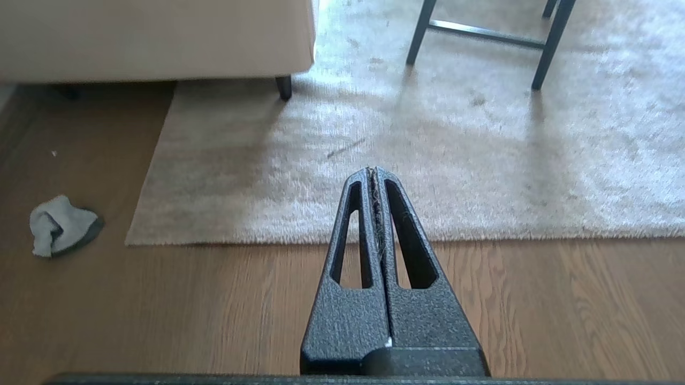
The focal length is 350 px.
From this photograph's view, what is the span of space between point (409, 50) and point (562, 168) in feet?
1.739

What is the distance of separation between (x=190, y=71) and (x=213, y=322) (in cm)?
57.9

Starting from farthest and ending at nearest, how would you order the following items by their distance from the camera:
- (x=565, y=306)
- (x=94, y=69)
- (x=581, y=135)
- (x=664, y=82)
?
(x=664, y=82) → (x=581, y=135) → (x=94, y=69) → (x=565, y=306)

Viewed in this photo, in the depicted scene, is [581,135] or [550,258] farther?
[581,135]

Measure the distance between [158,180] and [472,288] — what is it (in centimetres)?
78.1

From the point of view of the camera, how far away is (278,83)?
942 millimetres

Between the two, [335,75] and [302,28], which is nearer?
[302,28]

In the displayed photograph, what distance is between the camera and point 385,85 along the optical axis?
1.004 metres

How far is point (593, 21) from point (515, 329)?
1075 millimetres

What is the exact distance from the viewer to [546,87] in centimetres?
98.3

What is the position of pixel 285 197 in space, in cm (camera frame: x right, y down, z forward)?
(-13.9, 0.5, 82.5)

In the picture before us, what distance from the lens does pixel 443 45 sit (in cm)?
108.5

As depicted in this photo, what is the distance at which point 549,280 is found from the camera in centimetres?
71.4

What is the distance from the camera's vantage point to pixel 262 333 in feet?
2.236

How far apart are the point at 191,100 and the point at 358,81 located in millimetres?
486

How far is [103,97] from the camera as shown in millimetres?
1021

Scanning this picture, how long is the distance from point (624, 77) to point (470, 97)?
0.469 meters

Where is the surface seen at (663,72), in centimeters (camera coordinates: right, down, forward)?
(93.9, -35.8, 100.4)

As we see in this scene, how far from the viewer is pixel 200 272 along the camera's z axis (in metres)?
0.747

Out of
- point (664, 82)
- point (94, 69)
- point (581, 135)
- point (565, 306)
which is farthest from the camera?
point (664, 82)

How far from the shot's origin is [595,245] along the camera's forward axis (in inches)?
29.56

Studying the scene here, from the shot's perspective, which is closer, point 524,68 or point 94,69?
point 94,69

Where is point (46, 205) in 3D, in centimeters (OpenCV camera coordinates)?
(-65.8, 2.4, 75.9)
